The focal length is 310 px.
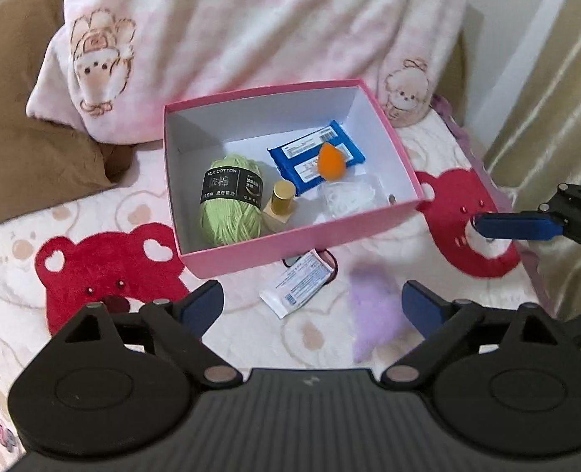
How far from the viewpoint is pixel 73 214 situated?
0.39 m

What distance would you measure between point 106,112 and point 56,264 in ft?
0.75

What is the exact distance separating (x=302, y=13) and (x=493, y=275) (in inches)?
19.42

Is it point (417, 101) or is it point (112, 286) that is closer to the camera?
point (112, 286)

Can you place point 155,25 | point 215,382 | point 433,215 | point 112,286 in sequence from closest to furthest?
1. point 215,382
2. point 155,25
3. point 112,286
4. point 433,215

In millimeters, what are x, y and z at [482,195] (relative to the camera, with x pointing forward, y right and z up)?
(475, 341, 69)

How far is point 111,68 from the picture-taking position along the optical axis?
292 millimetres

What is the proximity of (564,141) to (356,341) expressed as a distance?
0.70 metres

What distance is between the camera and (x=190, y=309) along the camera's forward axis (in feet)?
0.34

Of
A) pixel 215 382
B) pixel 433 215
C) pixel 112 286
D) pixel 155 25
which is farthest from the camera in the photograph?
pixel 433 215

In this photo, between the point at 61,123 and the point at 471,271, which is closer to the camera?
the point at 61,123

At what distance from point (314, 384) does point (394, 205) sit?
1.001 ft

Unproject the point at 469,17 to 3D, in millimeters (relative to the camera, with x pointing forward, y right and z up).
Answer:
(537, 444, 547)

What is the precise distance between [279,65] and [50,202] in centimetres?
40.5

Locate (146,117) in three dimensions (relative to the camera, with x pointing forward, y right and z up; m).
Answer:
(0.367, -0.198, 0.158)

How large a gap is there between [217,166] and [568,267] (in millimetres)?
879

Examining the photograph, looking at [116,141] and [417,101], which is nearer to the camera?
[116,141]

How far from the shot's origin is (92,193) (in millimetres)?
402

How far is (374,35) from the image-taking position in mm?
368

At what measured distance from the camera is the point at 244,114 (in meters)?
0.41

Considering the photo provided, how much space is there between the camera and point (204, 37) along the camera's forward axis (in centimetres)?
32.2

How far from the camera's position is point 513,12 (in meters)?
0.51

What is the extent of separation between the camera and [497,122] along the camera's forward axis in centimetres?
82.9
